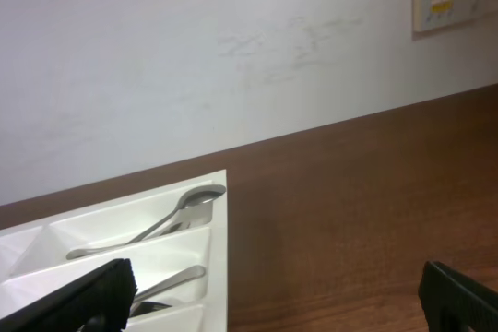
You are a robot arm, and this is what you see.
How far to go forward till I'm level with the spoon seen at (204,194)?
The spoon seen at (204,194) is 26.9 cm ahead.

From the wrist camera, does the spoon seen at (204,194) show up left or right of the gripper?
I'd say left.

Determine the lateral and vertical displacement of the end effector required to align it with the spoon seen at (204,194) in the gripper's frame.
Move 9.3 cm left and 12.7 cm down.

